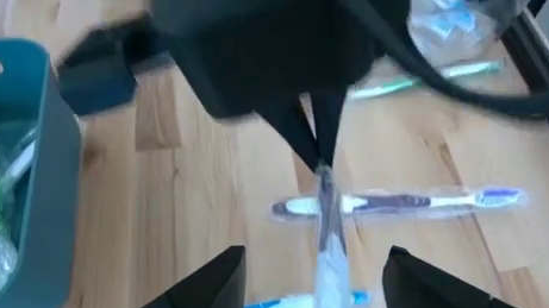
Give the distance from the end effector fingertips to the teal tray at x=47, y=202.
8.2 inches.
What's the straight-line gap from fingertip to the toothbrush at x=298, y=207?
7.5 inches.
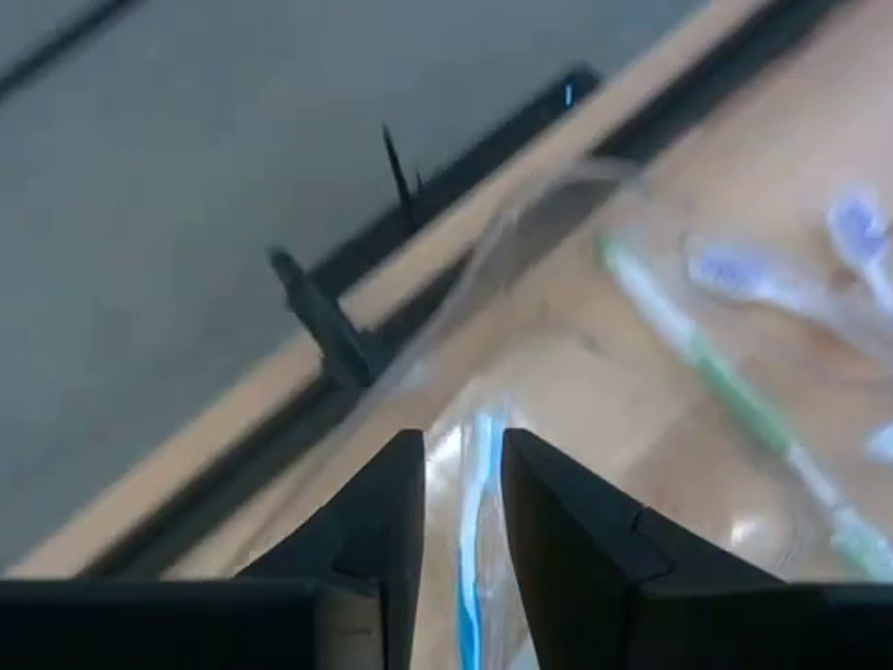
Give the distance from the end effector fingertips to the toothbrush at x=862, y=542.
8.6 inches.
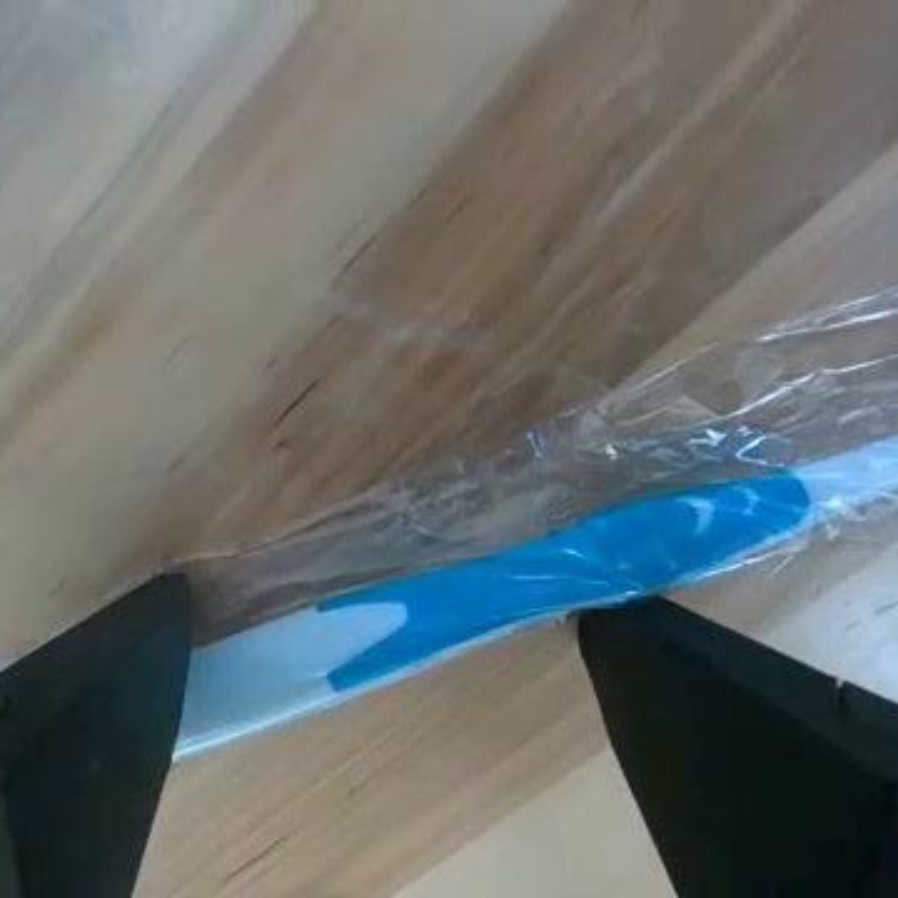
Give the distance from the end effector fingertips to the toothbrush.
1.2 inches.
